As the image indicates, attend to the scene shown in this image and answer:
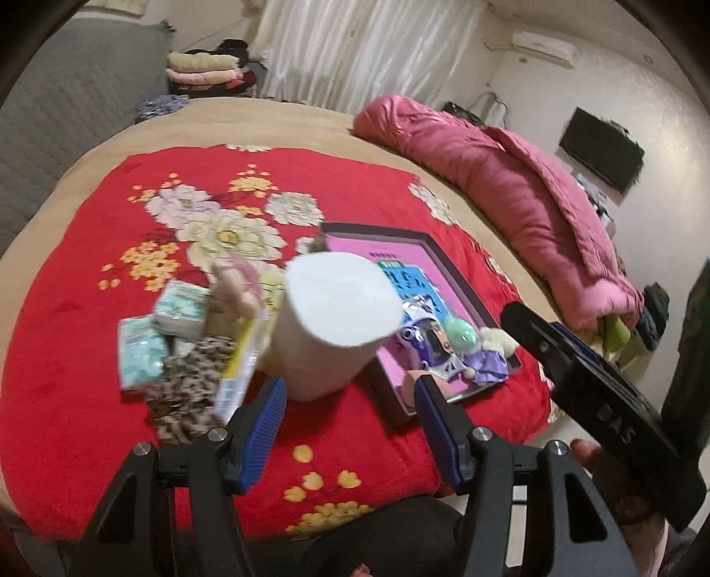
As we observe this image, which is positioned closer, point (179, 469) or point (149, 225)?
point (179, 469)

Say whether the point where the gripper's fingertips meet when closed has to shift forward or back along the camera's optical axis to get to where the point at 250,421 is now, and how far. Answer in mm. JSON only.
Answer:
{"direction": "back", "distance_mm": 43}

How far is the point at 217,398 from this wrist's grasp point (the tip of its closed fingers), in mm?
111

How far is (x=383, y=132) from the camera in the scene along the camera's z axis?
0.988 meters

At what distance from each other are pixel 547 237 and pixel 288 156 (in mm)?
741

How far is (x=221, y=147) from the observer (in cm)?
56.0

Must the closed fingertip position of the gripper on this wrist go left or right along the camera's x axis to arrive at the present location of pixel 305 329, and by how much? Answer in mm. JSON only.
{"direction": "left", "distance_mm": 30}

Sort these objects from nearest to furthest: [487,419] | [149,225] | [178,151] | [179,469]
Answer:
[179,469]
[487,419]
[149,225]
[178,151]

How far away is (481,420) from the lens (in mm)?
288

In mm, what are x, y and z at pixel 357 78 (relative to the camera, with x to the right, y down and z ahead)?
(52, -2380, 2050)

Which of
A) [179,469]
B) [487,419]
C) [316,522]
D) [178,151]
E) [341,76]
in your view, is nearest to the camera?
[179,469]

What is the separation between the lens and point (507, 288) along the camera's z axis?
52.6cm

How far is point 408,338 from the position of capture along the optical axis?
12.05 inches

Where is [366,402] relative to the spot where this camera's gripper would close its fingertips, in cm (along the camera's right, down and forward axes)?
(1.5, 6.2, 14.1)

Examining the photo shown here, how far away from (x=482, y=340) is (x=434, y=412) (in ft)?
1.024

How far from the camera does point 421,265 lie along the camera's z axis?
468 millimetres

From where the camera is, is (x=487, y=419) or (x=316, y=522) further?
(x=487, y=419)

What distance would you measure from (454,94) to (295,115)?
2.660m

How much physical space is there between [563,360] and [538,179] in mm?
870

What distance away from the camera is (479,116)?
8.802 feet

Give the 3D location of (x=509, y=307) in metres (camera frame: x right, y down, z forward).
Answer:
(0.092, -0.001, 0.141)

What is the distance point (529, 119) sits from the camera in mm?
1882

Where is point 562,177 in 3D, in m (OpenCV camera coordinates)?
(0.652, -0.413, 0.582)

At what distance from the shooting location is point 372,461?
23.2 cm

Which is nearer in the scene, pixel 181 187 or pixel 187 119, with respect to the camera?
pixel 181 187

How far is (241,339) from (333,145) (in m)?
0.877

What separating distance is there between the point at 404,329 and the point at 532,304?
429 millimetres
